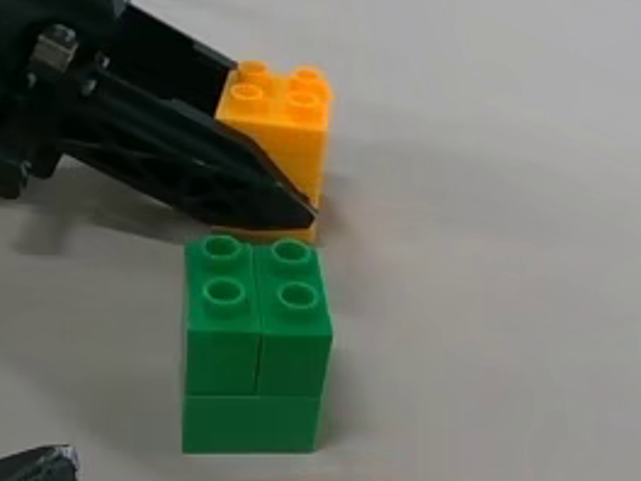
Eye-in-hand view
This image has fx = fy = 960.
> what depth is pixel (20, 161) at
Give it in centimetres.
around 26.6 centimetres
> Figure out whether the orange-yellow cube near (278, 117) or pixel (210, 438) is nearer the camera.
pixel (210, 438)
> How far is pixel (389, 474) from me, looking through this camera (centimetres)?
around 22.0 centimetres
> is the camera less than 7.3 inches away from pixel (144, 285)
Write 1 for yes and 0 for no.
0
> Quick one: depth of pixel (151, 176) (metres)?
around 0.267 metres
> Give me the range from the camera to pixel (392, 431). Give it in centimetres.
around 23.1 centimetres
